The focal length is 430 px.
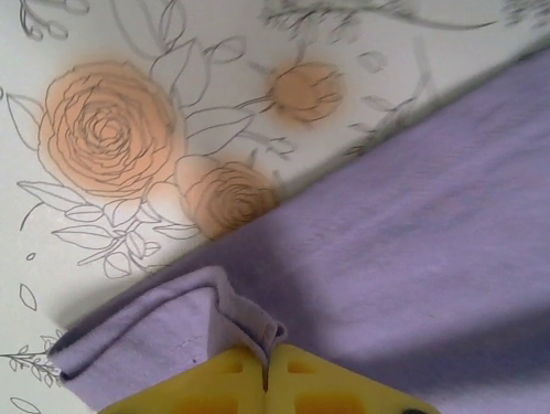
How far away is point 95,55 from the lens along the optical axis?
0.112 m

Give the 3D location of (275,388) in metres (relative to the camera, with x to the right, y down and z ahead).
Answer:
(0.000, 0.030, 0.071)

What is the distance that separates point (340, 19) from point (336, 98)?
0.069ft

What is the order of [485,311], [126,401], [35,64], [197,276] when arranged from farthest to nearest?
[485,311], [197,276], [35,64], [126,401]

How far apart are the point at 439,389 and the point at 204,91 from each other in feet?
0.448

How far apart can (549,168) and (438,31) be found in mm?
58

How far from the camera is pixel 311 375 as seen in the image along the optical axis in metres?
0.075

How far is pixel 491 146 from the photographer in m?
0.133

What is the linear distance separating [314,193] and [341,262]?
26mm

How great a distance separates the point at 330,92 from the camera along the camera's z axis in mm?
123

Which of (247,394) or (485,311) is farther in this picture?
(485,311)

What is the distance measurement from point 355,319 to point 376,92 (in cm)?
7.7

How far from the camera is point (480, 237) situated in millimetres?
144

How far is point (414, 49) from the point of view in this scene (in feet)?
0.399

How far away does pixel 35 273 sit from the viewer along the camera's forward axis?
131 millimetres

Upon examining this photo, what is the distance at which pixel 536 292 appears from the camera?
0.154m

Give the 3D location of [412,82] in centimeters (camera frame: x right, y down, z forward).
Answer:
(3.9, -3.6, 12.5)

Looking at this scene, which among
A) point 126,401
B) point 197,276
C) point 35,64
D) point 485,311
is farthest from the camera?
point 485,311

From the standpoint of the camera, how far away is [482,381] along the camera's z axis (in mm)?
162

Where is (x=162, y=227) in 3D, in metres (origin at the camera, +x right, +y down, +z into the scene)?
(-0.035, 0.006, 0.131)

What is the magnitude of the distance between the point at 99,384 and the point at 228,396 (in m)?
0.095

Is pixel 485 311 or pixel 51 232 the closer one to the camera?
pixel 51 232

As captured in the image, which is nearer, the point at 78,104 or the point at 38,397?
the point at 78,104
